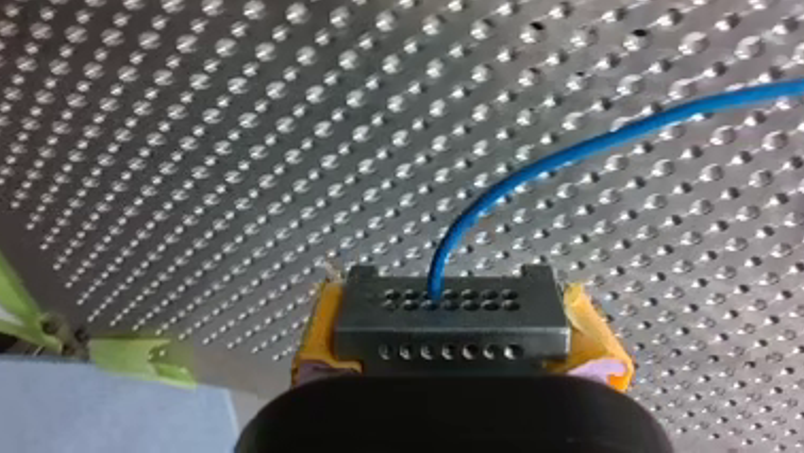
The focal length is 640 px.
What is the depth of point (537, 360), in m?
0.111
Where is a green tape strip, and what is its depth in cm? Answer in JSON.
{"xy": [143, 358], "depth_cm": 51.6}
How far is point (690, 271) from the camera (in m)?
0.322
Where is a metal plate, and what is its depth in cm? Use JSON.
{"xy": [264, 101], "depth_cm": 31.2}
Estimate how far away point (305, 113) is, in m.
0.313
